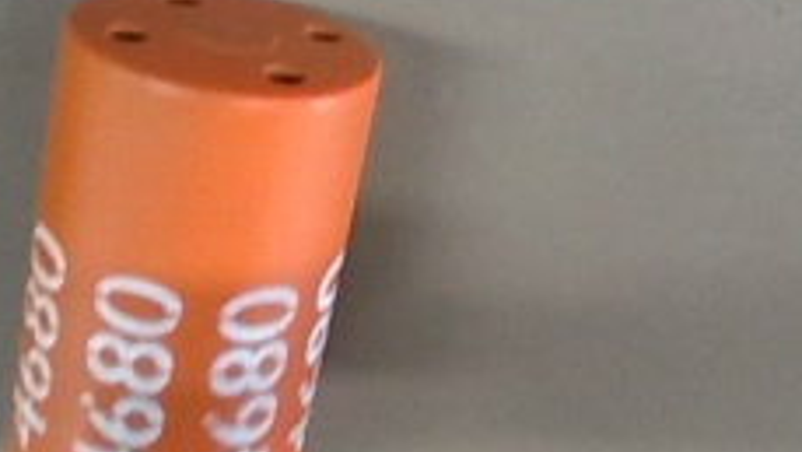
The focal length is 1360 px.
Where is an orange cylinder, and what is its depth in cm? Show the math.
Position in the image: (211, 110)
Endpoints: (28, 264), (332, 315)
Apparent size = √((332 - 28)² + (315 - 264)²) = 308 px
True size ≈ 4.4 cm
Depth = focal length · true size / apparent size = 1360 · 4.4 / 308 = 19.4 cm
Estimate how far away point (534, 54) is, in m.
0.220
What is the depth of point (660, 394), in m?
0.243
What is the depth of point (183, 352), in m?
0.188
